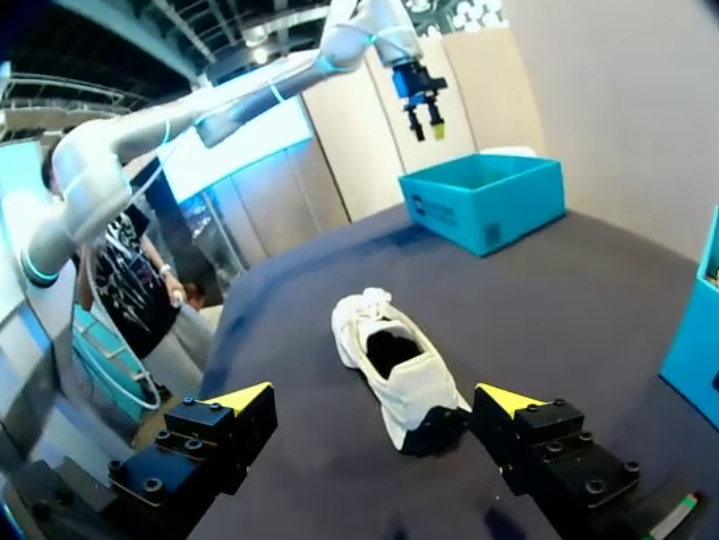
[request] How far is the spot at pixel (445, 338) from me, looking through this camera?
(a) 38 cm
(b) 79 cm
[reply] a
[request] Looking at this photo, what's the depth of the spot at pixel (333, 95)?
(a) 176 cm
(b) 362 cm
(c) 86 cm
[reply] a
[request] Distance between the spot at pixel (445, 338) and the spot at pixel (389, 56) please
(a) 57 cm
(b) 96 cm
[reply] a
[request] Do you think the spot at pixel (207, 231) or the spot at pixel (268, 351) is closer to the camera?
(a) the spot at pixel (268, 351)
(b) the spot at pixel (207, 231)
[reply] a
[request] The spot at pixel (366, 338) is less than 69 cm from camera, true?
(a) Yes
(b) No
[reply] a
